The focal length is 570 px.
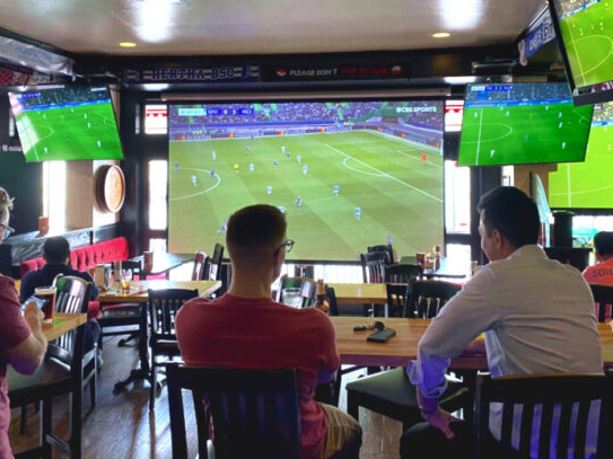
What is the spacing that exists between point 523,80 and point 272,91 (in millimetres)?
3084

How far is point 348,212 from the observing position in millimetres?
7561

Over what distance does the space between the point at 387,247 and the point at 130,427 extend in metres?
3.80

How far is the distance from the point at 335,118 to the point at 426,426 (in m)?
5.83

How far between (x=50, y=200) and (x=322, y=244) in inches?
151

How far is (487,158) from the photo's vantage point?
5.83 metres

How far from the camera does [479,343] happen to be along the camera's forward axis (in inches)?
91.5

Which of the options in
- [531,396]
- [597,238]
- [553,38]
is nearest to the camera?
[531,396]

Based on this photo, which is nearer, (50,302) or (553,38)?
(50,302)

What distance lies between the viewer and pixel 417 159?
7.35 m

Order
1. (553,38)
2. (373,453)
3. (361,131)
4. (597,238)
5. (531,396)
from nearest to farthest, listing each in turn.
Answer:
(531,396)
(373,453)
(597,238)
(553,38)
(361,131)

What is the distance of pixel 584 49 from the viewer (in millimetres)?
3223

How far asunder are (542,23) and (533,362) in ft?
13.7

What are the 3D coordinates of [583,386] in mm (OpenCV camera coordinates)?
(745, 422, 1510)

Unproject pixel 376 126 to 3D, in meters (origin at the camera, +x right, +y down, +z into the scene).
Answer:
(0.92, -1.35, 7.44)

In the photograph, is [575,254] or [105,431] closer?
[105,431]

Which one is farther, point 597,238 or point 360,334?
point 597,238

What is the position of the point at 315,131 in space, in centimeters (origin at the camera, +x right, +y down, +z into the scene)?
(12, -131, 761)

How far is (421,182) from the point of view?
24.1ft

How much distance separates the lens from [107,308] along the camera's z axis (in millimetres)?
5586

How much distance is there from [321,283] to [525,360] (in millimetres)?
2249

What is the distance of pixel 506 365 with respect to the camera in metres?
1.85

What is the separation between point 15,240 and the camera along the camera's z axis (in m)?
6.00
